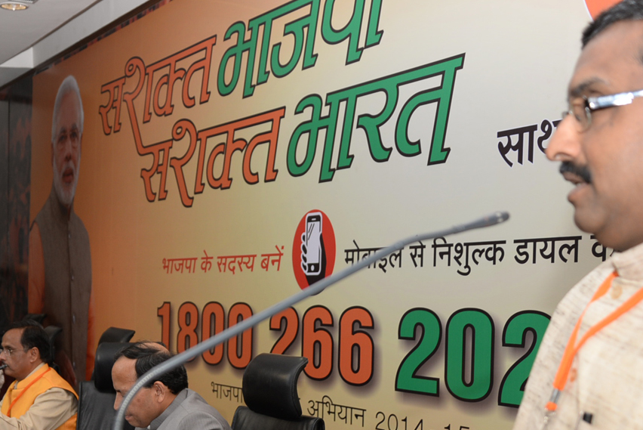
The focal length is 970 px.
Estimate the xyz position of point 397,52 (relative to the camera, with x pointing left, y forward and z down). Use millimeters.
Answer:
(-215, 3056, -478)

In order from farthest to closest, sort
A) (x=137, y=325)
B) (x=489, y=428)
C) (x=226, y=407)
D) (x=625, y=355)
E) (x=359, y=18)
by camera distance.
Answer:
(x=137, y=325) > (x=226, y=407) > (x=359, y=18) > (x=489, y=428) > (x=625, y=355)

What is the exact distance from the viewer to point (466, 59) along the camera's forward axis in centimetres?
280

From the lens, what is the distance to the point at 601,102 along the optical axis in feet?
3.78

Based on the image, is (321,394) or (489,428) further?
(321,394)

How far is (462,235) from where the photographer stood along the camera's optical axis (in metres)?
2.79

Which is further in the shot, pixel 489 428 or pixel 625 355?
pixel 489 428

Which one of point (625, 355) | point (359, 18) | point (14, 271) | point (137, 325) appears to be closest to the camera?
point (625, 355)

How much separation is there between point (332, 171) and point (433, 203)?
1.68 feet

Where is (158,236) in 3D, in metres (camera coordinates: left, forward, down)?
(0.74, 4.39, 0.09)

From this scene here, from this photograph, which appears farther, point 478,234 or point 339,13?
point 339,13

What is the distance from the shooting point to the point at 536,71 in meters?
2.60

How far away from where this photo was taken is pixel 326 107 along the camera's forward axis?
334 cm

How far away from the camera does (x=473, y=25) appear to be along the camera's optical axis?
2.79 m

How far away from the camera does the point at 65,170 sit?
17.9ft

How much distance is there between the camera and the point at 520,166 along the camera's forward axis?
8.55ft

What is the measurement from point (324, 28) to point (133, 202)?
163 centimetres

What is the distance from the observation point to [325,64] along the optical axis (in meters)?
3.37

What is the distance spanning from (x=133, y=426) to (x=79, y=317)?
6.50 ft

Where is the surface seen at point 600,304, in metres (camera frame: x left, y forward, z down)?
(-0.32, 1.18, 0.11)

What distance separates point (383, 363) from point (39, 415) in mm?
1724

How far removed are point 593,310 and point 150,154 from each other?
350cm

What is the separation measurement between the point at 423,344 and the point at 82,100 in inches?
120
